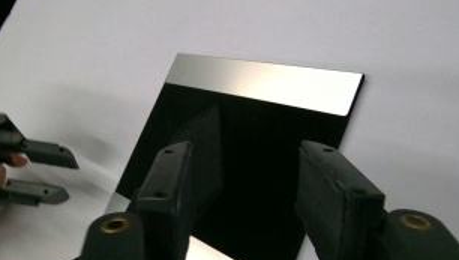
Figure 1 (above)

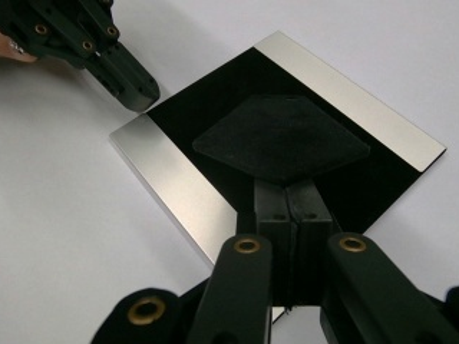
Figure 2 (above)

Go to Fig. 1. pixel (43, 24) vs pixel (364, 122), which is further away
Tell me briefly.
Probably pixel (43, 24).
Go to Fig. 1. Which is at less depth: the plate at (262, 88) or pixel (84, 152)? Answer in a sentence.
The plate at (262, 88) is the nearer one.
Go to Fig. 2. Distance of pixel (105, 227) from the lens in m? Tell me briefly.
Close to 0.190 meters.
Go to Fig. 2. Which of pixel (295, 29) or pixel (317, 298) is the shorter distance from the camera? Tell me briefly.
Closer: pixel (317, 298)
